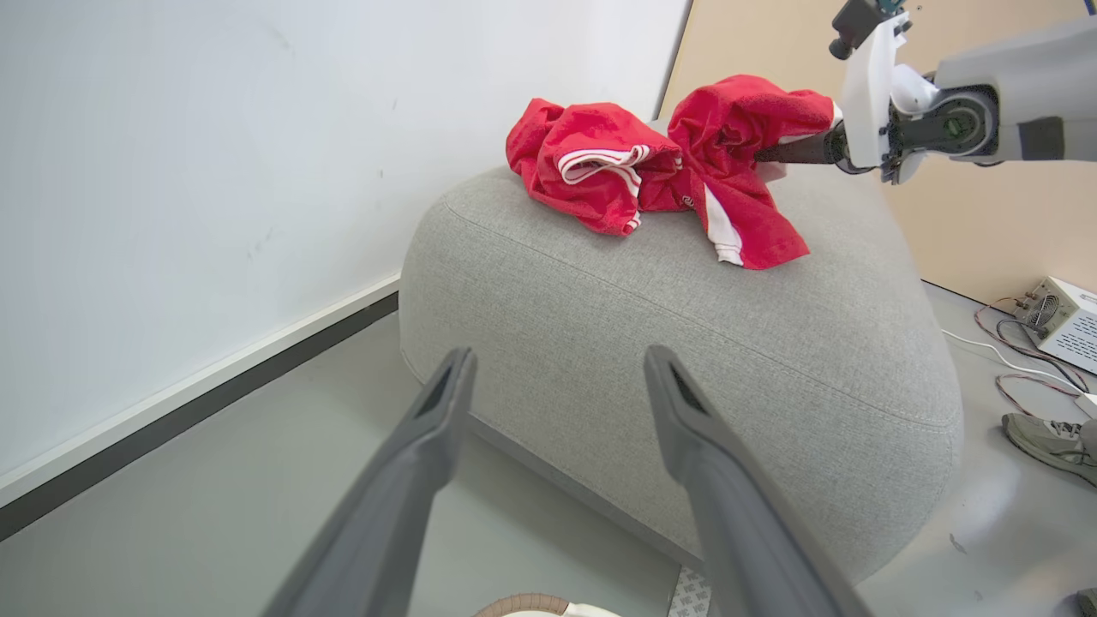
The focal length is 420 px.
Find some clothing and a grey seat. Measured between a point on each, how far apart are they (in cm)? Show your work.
Clothing: at (737, 114), depth ≈ 36.4 cm
Grey seat: at (806, 339), depth ≈ 32.7 cm
Difference in the image plane ≈ 20.3 cm
Depth difference = 36.4 - 32.7 = 3.7 cm
Total distance = sqrt(difference in the image plane^2 + depth difference^2) = sqrt(20.3^2 + 3.7^2) = 20.6 cm
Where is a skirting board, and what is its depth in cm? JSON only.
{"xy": [173, 397], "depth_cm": 47.0}
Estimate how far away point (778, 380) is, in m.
0.318
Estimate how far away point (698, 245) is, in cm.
38.5
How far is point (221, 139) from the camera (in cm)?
41.2
